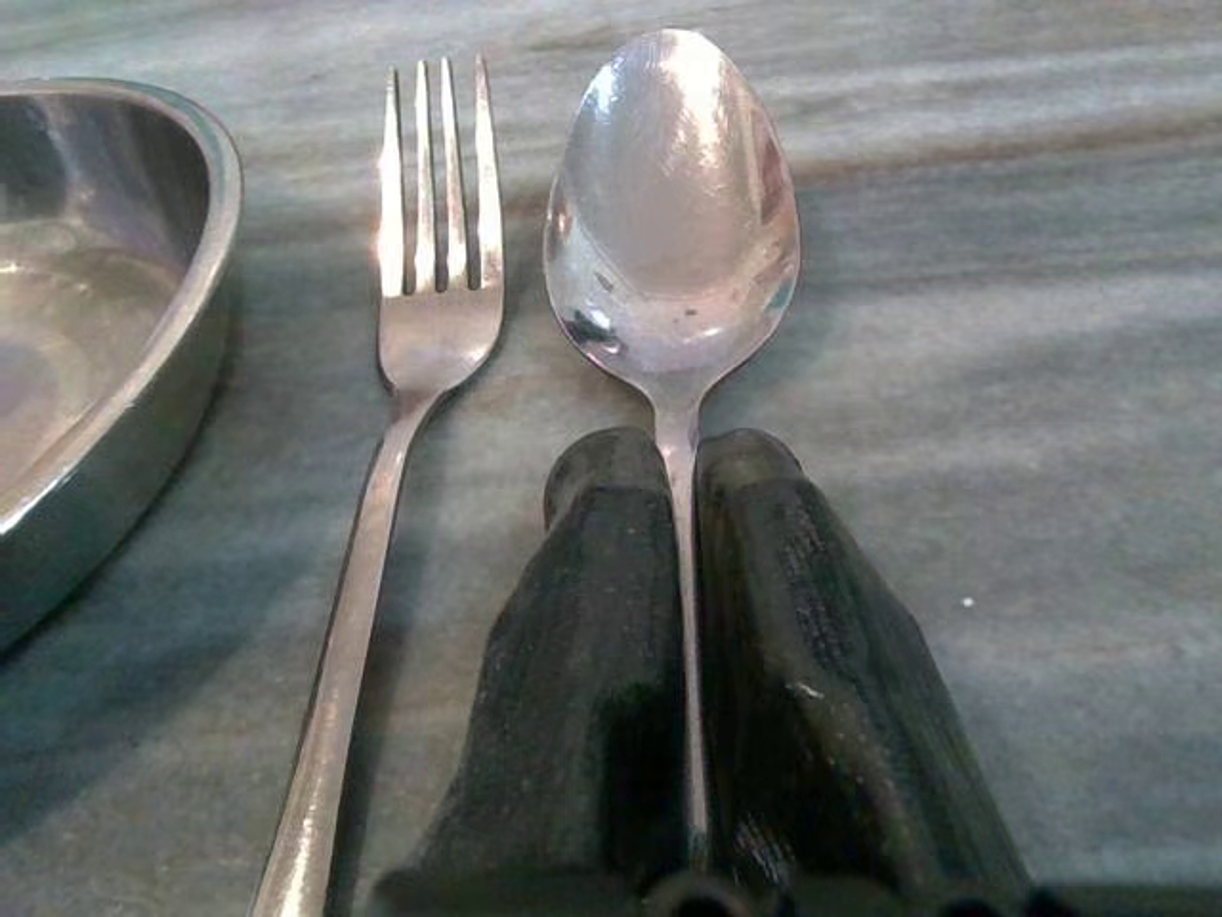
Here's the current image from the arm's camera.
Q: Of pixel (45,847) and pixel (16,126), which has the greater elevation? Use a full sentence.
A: Of pixel (45,847) and pixel (16,126), pixel (16,126) is higher.
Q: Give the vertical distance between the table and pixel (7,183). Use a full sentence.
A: Measured up from the table, pixel (7,183) is at 0.7 inches.
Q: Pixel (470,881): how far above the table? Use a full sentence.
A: Measured up from the table, pixel (470,881) is at 1.3 inches.
